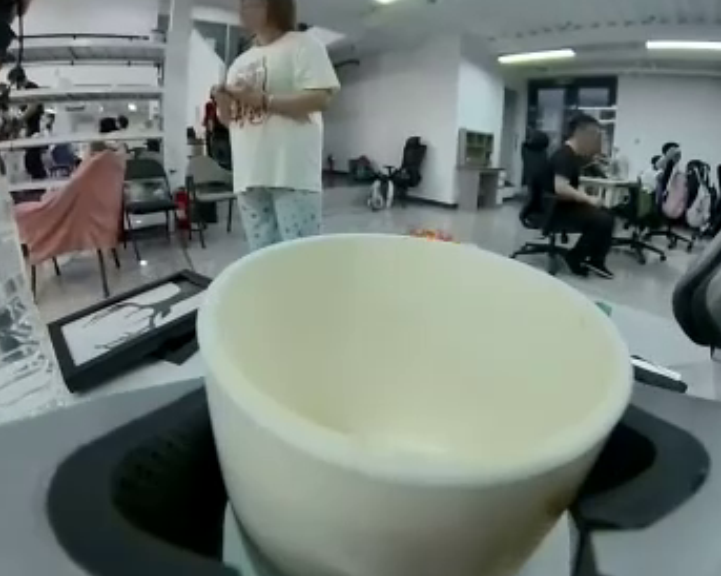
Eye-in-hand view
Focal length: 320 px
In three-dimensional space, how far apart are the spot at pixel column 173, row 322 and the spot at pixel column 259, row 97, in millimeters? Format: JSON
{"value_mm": 951}
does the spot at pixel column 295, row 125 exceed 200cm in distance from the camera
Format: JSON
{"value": false}
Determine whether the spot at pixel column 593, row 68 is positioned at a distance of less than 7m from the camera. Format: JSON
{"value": true}
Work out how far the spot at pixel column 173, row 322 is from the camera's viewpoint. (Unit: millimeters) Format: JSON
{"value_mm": 316}
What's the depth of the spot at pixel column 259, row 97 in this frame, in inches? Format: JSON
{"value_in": 37.6}
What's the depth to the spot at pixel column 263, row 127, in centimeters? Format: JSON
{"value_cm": 103.4}
